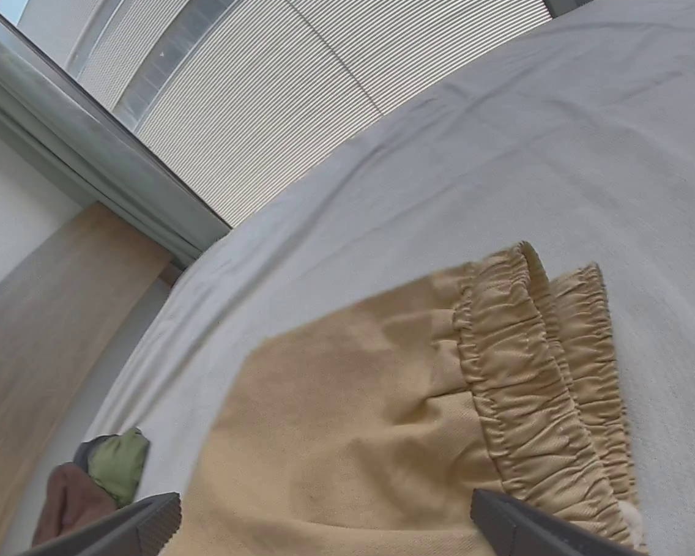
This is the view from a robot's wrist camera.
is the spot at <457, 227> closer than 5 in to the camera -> no
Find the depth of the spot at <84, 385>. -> 27.5 in
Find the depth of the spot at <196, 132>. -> 40.0 in
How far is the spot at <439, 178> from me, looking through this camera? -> 12.9 in
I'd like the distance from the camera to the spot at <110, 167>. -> 36.4 in
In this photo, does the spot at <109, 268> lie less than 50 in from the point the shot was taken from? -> yes
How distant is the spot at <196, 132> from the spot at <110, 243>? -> 19.8 in
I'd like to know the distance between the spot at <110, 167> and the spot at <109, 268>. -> 13.9 in
